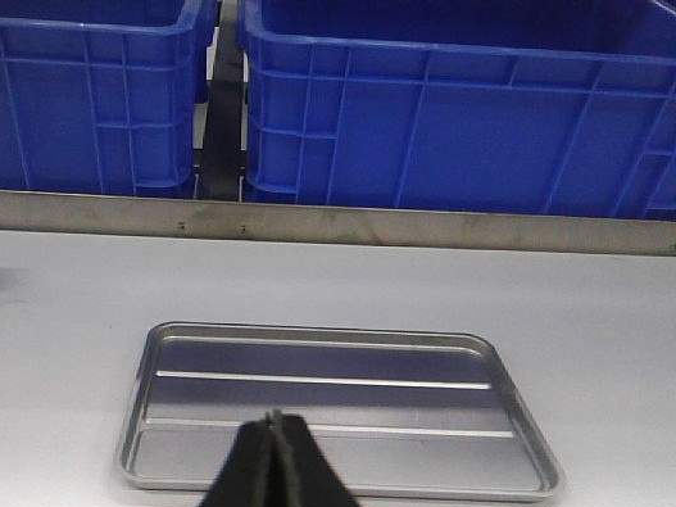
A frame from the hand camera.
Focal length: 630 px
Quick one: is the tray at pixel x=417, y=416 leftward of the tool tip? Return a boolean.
false
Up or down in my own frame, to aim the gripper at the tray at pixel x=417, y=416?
down
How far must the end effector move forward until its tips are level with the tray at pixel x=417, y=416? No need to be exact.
roughly 23 cm
